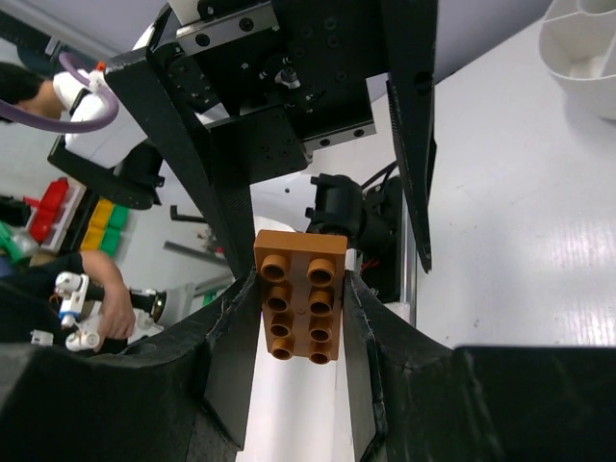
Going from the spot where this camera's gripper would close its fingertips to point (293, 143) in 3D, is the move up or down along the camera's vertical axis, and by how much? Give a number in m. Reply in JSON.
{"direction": "up", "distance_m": 0.064}

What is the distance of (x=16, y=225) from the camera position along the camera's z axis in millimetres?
2064

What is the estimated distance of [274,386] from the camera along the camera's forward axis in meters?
0.69

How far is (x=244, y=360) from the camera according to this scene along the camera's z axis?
0.365 ft

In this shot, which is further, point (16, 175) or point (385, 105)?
point (16, 175)

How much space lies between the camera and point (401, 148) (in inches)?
6.20

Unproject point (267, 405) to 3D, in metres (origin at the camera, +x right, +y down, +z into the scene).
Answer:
(-0.088, 0.324, 0.693)

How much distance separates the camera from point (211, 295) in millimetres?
1075

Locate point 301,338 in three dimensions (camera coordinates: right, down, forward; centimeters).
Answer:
(-0.5, 4.4, 15.2)

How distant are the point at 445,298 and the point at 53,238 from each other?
2.22 meters

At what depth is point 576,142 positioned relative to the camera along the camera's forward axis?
15.77 inches

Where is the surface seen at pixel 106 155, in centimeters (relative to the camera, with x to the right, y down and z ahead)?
(-22.1, -7.8, 39.7)

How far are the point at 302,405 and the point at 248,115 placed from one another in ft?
1.82

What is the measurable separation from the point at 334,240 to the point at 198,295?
1.06 meters

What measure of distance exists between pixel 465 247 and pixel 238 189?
0.35 m

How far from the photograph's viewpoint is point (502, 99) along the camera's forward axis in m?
0.50

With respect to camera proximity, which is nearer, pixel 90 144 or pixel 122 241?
pixel 90 144

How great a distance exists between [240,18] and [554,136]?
1.336 feet

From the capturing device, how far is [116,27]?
0.62 m

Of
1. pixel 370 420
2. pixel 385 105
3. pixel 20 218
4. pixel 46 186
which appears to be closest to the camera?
pixel 370 420

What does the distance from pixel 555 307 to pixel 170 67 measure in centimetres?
38.5

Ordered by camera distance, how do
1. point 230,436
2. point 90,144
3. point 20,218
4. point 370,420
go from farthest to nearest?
point 20,218 > point 90,144 > point 230,436 > point 370,420

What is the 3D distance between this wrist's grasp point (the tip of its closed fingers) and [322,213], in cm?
33.3

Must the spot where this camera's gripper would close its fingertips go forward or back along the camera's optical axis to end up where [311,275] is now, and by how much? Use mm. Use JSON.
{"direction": "back", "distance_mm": 19}

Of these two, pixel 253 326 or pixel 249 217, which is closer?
pixel 253 326

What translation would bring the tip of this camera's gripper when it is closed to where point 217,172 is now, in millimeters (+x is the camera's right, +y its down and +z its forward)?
(-41, -45, 30)

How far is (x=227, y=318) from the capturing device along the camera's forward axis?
95 mm
